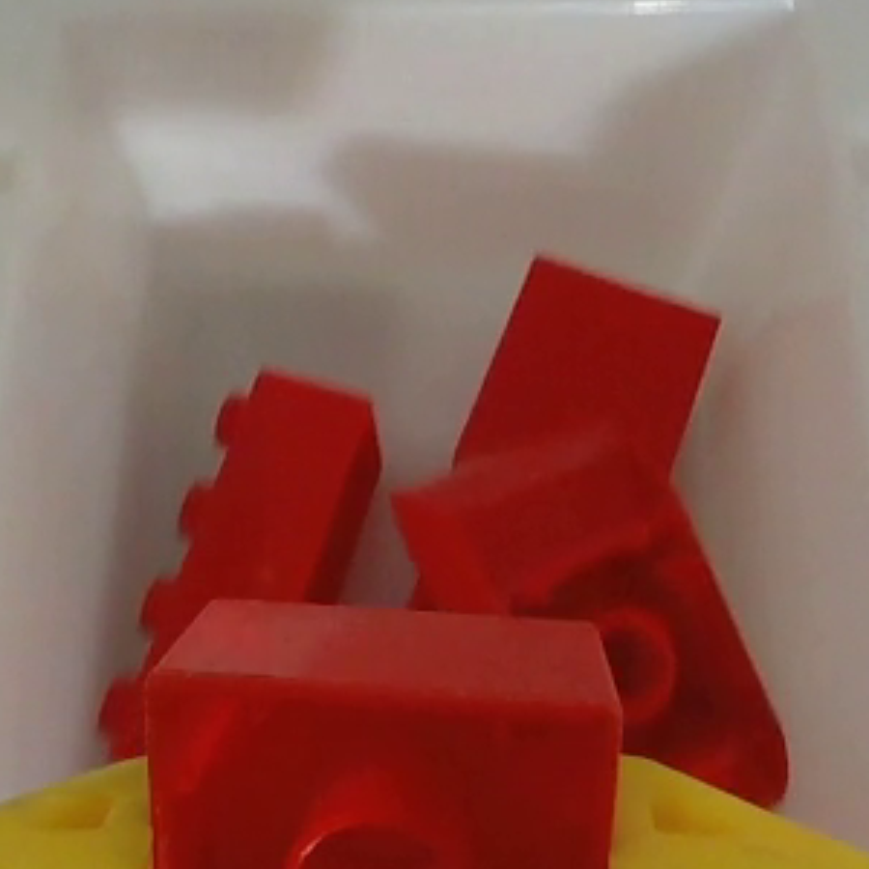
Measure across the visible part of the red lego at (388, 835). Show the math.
Physical size ≈ 2.9 cm
Edge pixels: (154, 835), (609, 835)
Apparent size = 609 - 154 = 455 px
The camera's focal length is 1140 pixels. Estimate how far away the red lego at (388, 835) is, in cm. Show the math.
Depth = focal length · physical size / apparent size = 1140 · 2.9 / 455 = 7.3 cm
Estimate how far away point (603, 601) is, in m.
0.149
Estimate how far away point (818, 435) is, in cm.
14.5
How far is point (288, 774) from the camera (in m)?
0.072
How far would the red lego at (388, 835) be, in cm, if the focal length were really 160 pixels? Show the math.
Depth = focal length · physical size / apparent size = 160 · 2.9 / 455 = 1.0 cm
